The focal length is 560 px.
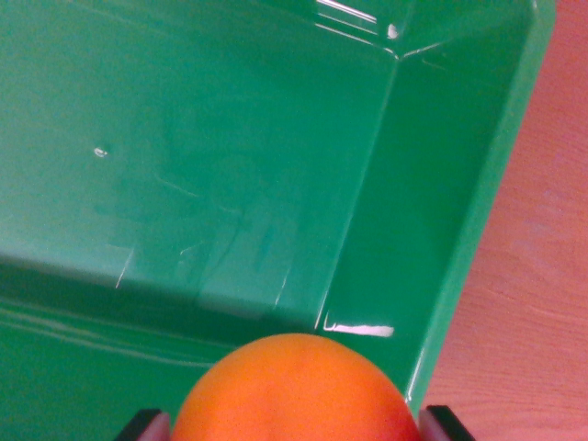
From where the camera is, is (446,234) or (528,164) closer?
(446,234)

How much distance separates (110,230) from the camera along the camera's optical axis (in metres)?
0.373

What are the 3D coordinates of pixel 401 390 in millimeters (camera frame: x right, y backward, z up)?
(54, -296, -86)

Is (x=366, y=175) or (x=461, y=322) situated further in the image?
(x=461, y=322)

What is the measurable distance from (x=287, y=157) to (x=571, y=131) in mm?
204

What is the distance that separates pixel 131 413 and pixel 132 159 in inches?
6.17

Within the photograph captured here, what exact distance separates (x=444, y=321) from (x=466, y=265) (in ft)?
0.101

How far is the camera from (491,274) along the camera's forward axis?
1.373 feet

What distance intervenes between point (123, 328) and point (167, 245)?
0.211ft

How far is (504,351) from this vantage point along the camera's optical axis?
1.427ft

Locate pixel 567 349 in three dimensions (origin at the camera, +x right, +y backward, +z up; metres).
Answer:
(0.211, -0.443, -0.096)

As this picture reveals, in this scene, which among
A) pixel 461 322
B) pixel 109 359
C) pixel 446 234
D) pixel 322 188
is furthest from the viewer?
pixel 461 322

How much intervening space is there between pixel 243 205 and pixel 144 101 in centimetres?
9.1

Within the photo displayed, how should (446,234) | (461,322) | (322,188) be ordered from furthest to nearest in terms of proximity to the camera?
1. (461,322)
2. (322,188)
3. (446,234)

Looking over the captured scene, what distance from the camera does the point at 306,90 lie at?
1.215ft

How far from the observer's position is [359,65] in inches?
14.63

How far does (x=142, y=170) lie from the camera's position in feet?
1.206

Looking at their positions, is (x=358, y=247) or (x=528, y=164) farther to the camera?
(x=528, y=164)

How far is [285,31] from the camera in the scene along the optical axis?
0.360 meters

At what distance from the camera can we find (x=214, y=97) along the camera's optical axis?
364mm

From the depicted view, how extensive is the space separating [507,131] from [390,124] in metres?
0.114

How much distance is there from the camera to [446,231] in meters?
0.287

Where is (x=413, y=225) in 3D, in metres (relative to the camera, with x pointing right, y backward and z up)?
(0.065, -0.317, 0.001)
